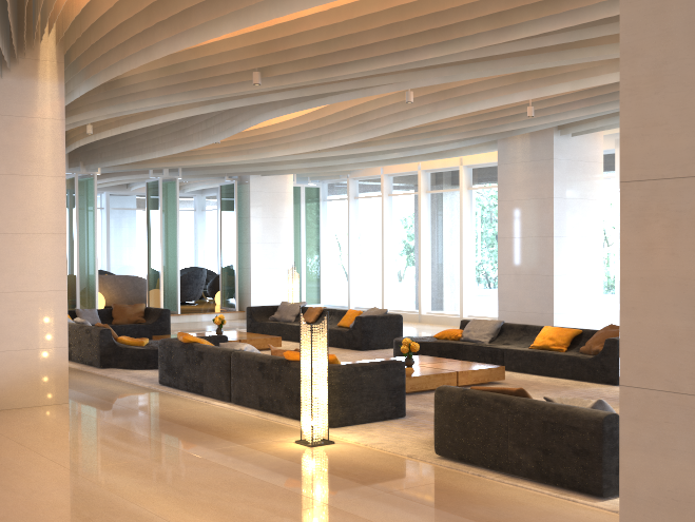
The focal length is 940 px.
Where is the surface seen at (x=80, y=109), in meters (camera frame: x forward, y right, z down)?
(12.94, -3.68, -2.09)

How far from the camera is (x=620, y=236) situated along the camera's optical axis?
2867 mm

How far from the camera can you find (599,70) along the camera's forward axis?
406 inches

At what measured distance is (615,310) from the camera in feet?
56.0

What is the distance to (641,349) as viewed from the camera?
9.22ft

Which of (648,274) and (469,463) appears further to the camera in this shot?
(469,463)

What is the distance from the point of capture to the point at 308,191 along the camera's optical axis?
79.9 ft

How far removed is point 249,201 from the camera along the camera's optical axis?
22.8 metres

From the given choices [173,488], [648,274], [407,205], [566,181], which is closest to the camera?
[648,274]

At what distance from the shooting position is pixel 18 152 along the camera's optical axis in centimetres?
1002

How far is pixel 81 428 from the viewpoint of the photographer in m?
8.86

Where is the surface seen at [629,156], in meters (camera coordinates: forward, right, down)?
(2.84, 0.86, -0.32)

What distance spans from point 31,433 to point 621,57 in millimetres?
7220

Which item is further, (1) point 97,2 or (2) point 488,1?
(1) point 97,2

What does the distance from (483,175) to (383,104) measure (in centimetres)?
697

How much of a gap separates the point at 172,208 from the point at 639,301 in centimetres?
2000

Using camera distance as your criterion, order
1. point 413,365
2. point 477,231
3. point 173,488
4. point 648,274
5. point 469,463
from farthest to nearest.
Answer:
point 477,231 > point 413,365 > point 469,463 > point 173,488 > point 648,274

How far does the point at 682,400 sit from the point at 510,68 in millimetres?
7446

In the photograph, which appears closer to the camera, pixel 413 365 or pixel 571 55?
pixel 571 55

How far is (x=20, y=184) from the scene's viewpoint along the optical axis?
10033 millimetres

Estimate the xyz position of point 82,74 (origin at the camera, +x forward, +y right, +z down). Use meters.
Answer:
(10.56, -2.98, -2.10)

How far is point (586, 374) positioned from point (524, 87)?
362cm

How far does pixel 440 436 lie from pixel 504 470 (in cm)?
70
